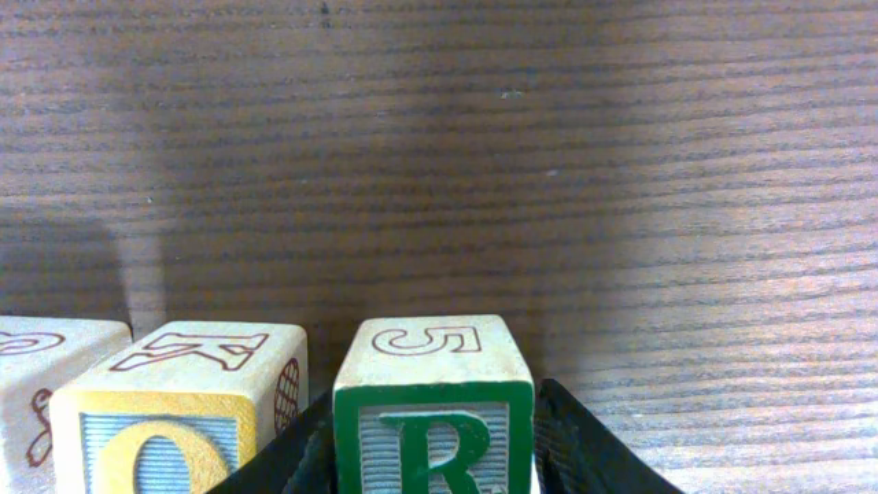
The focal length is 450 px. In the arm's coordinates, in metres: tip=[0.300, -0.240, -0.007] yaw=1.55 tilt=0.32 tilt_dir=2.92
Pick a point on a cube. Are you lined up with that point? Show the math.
Cube: at (434, 383)
Going straight down, the gripper lands at: (437, 404)
Error right in the image ≈ -0.002 m
Error up in the image ≈ 0.017 m
Image right, in the arm's axes = (cos(yaw), sin(yaw)) = (cos(1.55), sin(1.55)) = (0.021, 1.000)
Image up, in the arm's axes = (-sin(yaw), cos(yaw)) = (-1.000, 0.021)
Move = error right × image right + error up × image up = -0.002 × (0.021, 1.000) + 0.017 × (-1.000, 0.021) = (-0.017, -0.002) m
Goal = tip + move = (0.300, -0.240) + (-0.017, -0.002) = (0.283, -0.242) m
Length of the move = √((-0.017)² + (-0.002)²) = 0.017 m
Lined up (within 0.02 m)? 0.017 < 0.02, so yes
